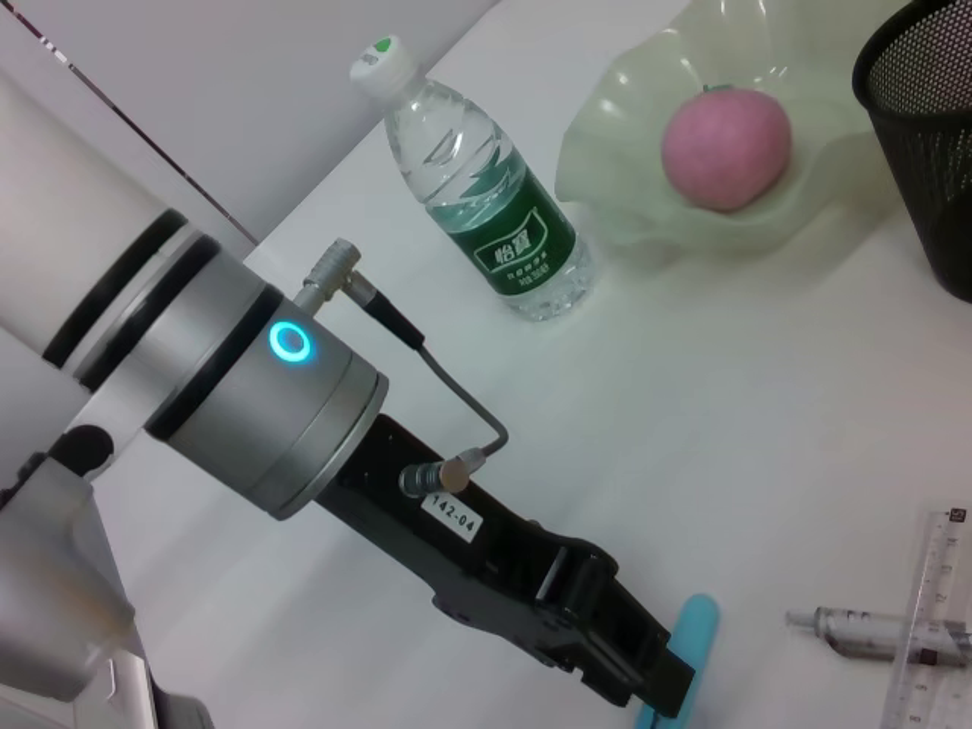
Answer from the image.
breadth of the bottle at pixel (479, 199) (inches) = 2.3
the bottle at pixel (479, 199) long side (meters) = 0.180
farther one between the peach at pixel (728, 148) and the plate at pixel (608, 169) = plate
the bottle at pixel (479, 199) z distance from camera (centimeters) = 48.4
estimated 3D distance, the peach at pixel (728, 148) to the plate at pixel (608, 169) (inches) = 3.5
